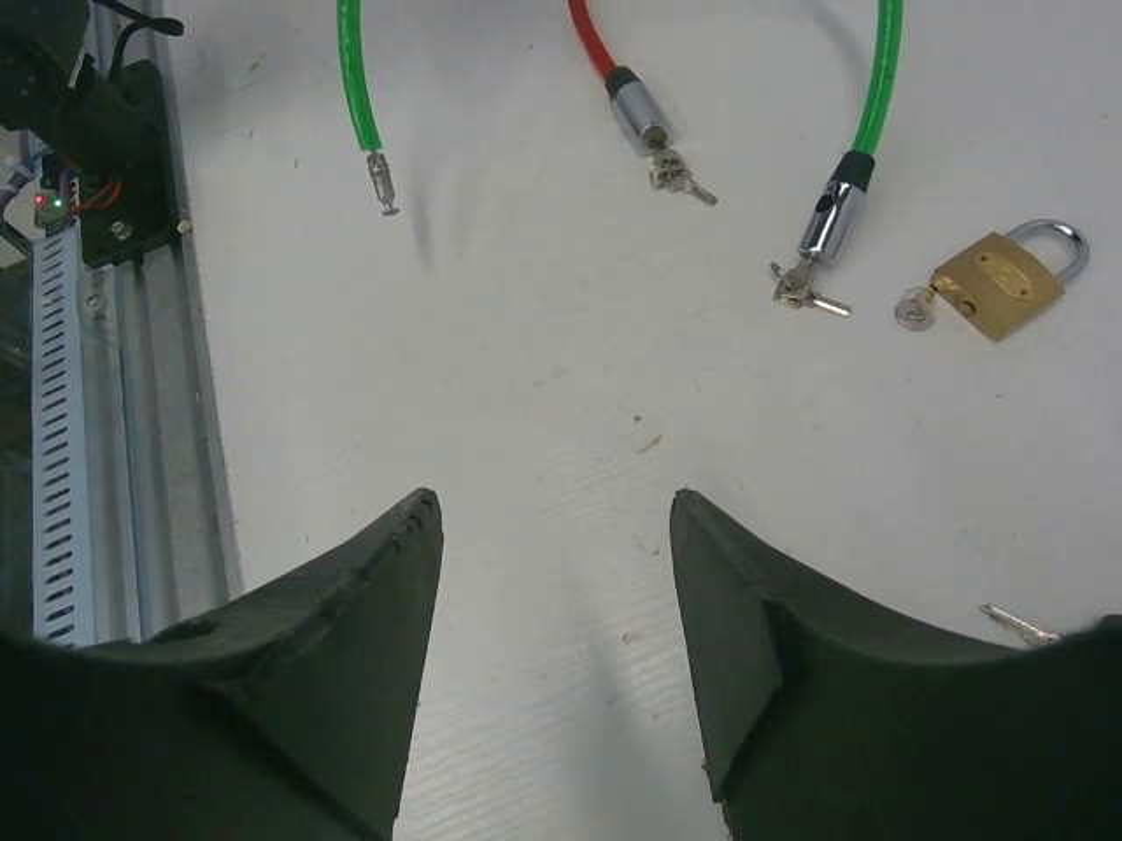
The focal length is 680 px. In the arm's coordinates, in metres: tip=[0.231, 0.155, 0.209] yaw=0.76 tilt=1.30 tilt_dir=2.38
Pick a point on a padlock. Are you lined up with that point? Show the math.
Padlock: at (994, 281)
Spot straight below the gripper: (631, 623)
Offset right in the image: about 0.190 m
Offset up in the image: about 0.161 m
Image right, in the arm's axes = (cos(yaw), sin(yaw)) = (cos(0.76), sin(0.76)) = (0.725, 0.689)
Image up, in the arm's axes = (-sin(yaw), cos(yaw)) = (-0.689, 0.725)
Move = offset right * image right + offset up * image up = 0.190 * (0.725, 0.689) + 0.161 * (-0.689, 0.725) = (0.027, 0.248) m
Goal = tip + move = (0.231, 0.155) + (0.027, 0.248) = (0.258, 0.403) m
Length of the move = sqrt(0.027^2 + 0.248^2) = 0.249 m
Lined up (within 0.02 m)? 0.249 >= 0.02, so no
